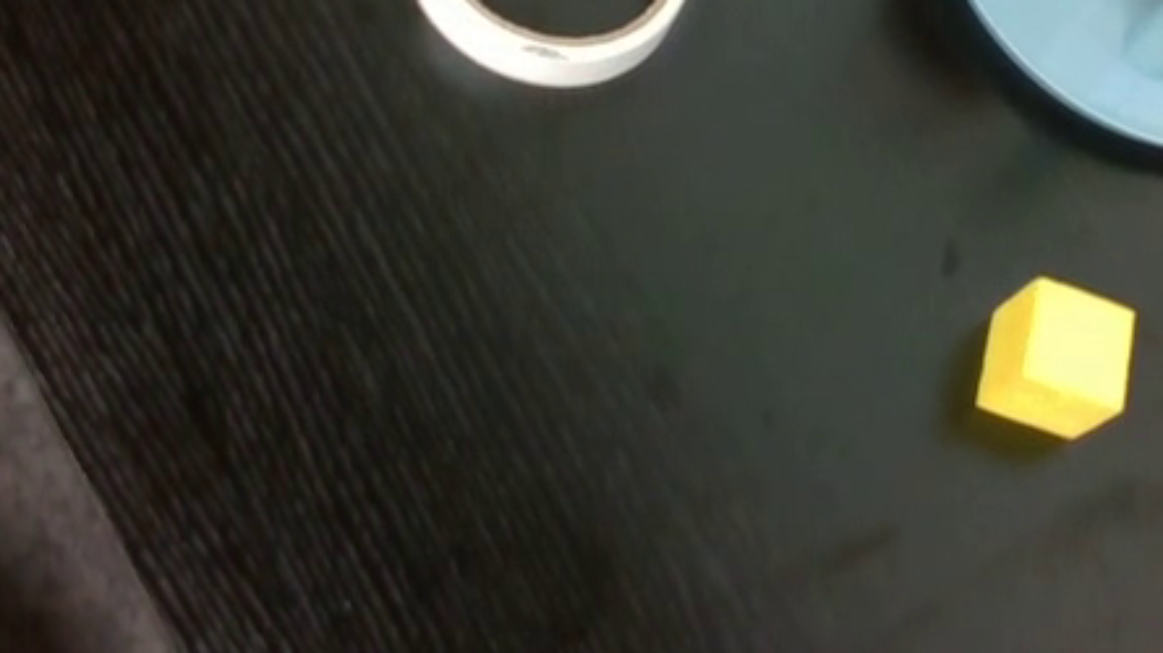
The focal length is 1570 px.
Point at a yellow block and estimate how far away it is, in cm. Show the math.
Position in the image: (1062, 340)
Endpoints: (990, 335), (1128, 383)
Apparent size = sqrt((1128 - 990)**2 + (383 - 335)**2) = 146 px
Real size ~ 4.5 cm
Depth = focal length * real size / apparent size = 1570 * 4.5 / 146 = 48.4 cm
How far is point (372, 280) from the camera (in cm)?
44.8
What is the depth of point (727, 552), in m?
0.45
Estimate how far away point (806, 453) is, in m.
0.47
